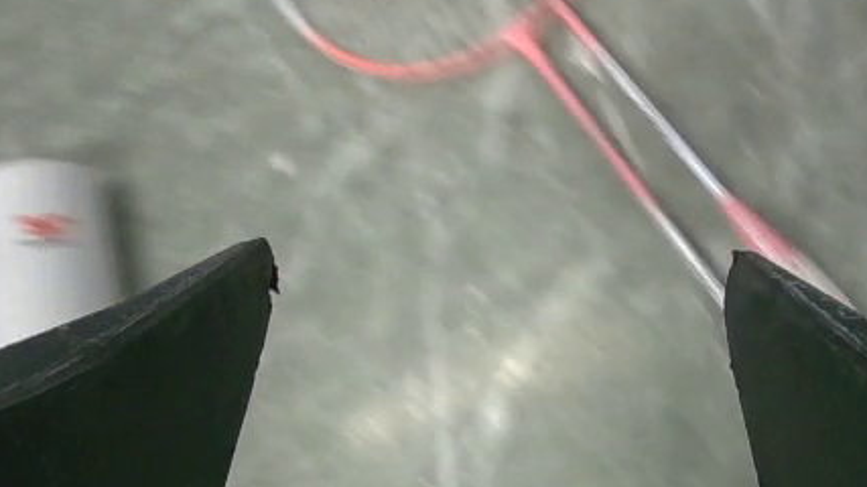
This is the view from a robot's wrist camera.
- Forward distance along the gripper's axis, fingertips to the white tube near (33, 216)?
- The approach depth from the fingertips to the white tube near (33, 216) is about 169 millimetres.
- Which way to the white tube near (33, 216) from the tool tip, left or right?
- The white tube near (33, 216) is positioned to the gripper's left.
